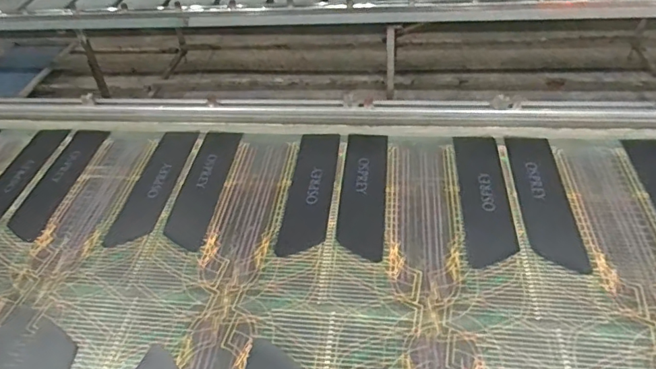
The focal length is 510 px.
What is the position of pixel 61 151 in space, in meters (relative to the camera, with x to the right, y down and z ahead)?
(-0.711, -0.088, 1.316)

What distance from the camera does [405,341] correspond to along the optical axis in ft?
2.922

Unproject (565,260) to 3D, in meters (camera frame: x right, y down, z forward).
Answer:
(0.461, 0.147, 1.007)

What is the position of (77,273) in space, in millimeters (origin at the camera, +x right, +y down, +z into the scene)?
(-517, 184, 1019)

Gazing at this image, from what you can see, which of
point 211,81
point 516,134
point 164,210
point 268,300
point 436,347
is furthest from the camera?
point 211,81

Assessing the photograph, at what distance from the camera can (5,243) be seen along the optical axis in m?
1.100

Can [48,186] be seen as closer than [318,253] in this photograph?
No

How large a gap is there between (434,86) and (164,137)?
1.764m

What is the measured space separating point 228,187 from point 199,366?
454 mm

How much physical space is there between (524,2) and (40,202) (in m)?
1.767

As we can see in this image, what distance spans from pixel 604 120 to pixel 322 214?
762 millimetres

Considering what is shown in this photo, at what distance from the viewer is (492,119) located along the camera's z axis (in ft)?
4.436

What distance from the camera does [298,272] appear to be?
100.9cm

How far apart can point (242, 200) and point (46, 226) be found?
441mm

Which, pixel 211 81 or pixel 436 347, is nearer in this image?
pixel 436 347

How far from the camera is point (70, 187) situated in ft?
3.967

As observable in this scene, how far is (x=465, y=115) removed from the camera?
54.67 inches

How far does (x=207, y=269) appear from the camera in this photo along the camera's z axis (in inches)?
40.15

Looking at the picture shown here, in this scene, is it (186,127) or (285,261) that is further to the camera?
(186,127)

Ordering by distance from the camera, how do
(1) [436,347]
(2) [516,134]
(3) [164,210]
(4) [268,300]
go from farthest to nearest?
(2) [516,134]
(3) [164,210]
(4) [268,300]
(1) [436,347]

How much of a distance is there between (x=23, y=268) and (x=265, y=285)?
517 mm

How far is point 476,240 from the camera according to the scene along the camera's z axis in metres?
1.056

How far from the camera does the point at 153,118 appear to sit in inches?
56.02
